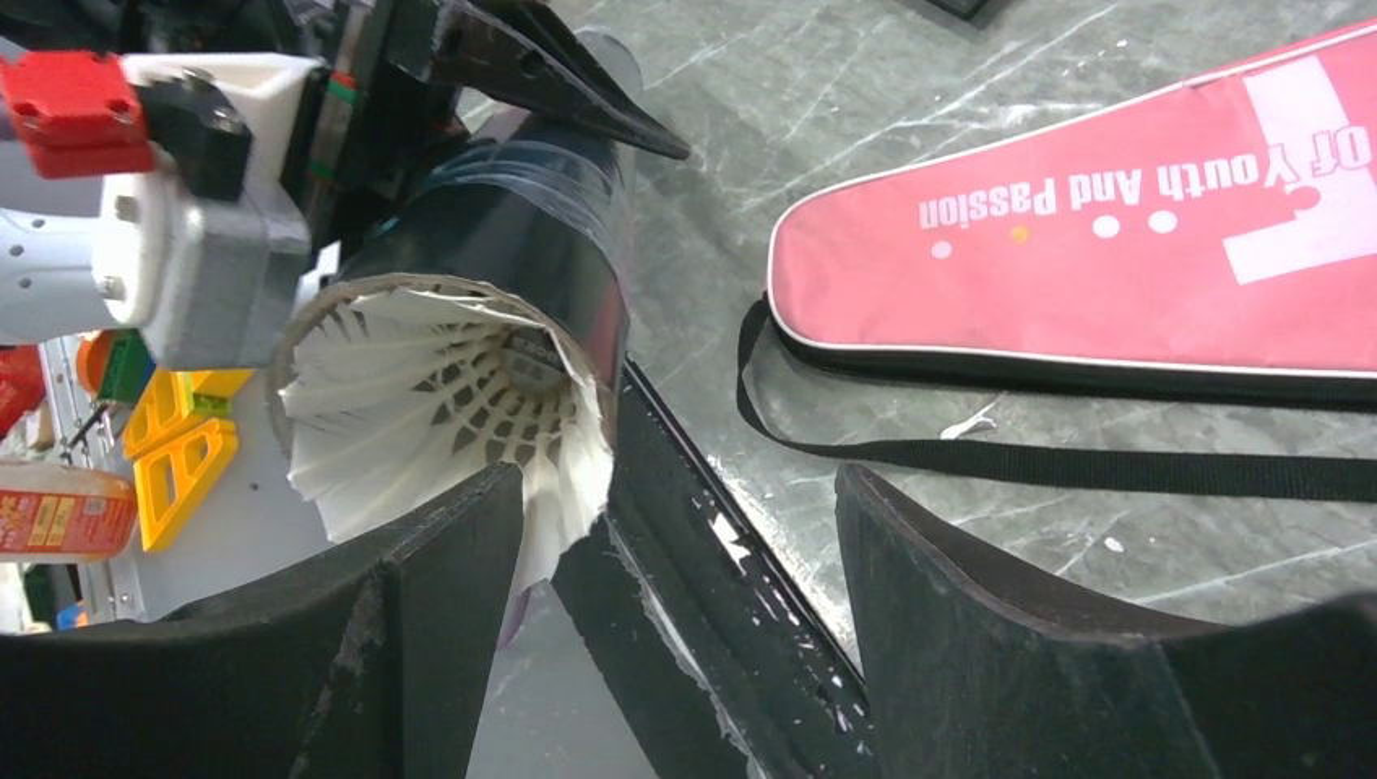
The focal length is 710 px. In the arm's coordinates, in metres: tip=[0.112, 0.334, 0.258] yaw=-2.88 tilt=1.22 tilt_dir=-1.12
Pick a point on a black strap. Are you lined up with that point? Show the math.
Black strap: pixel (1082, 469)
Where the gripper would land if it went straight down: (912, 552)
Error right in the picture ≈ 0.083 m
Error up in the picture ≈ 0.036 m
Picture right, in the arm's axes = (cos(yaw), sin(yaw)) = (cos(-2.88), sin(-2.88)) = (-0.966, -0.259)
Picture up, in the arm's axes = (-sin(yaw), cos(yaw)) = (0.259, -0.966)
Move = error right * picture right + error up * picture up = 0.083 * (-0.966, -0.259) + 0.036 * (0.259, -0.966) = (-0.071, -0.056) m
Target = tip + move = (0.112, 0.334) + (-0.071, -0.056) = (0.041, 0.278) m
Length of the move = sqrt((-0.071)^2 + (-0.056)^2) = 0.090 m
Lined up (within 0.02 m)? 0.090 >= 0.02, so no
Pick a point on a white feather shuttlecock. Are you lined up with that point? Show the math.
White feather shuttlecock: pixel (437, 388)
Where the gripper would land if it went straight down: (912, 552)
Error right in the picture ≈ -0.048 m
Error up in the picture ≈ 0.019 m
Picture right, in the arm's axes = (cos(yaw), sin(yaw)) = (cos(-2.88), sin(-2.88)) = (-0.966, -0.259)
Picture up, in the arm's axes = (-sin(yaw), cos(yaw)) = (0.259, -0.966)
Move = error right * picture right + error up * picture up = -0.048 * (-0.966, -0.259) + 0.019 * (0.259, -0.966) = (0.051, -0.006) m
Target = tip + move = (0.112, 0.334) + (0.051, -0.006) = (0.163, 0.328) m
Length of the move = sqrt(0.051^2 + (-0.006)^2) = 0.051 m
Lined up (within 0.02 m)? 0.051 >= 0.02, so no
